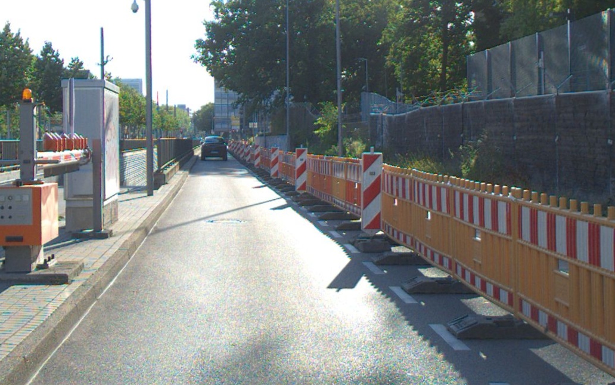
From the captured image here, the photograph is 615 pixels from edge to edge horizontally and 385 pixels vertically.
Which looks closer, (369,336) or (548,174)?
(369,336)

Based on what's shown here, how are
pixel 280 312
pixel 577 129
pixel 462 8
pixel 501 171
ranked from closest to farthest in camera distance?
pixel 280 312
pixel 577 129
pixel 501 171
pixel 462 8

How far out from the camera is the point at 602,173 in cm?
1729

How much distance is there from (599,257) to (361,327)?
7.77ft

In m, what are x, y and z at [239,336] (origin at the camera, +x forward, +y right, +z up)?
(7.63, -0.54, -1.08)

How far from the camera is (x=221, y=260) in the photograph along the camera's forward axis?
12271mm

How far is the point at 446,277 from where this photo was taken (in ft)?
35.8

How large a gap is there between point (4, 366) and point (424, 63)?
64.6 metres

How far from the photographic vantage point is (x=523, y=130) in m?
21.3

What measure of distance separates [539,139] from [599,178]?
9.84 feet

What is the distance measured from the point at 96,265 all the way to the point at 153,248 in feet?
10.4

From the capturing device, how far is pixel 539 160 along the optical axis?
20.5 m

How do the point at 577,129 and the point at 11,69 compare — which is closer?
the point at 577,129

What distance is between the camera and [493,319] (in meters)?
7.90

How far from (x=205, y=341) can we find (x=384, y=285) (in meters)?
3.36

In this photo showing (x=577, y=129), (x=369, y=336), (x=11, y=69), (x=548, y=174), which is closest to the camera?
(x=369, y=336)

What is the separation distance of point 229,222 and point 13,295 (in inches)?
369

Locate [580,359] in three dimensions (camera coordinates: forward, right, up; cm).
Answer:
(698, 193, -112)

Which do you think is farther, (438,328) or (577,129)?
(577,129)

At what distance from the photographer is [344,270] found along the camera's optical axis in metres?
11.5

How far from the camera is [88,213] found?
1405 cm

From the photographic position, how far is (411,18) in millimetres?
71947

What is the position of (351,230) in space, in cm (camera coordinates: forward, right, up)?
(1632, 74, -61)
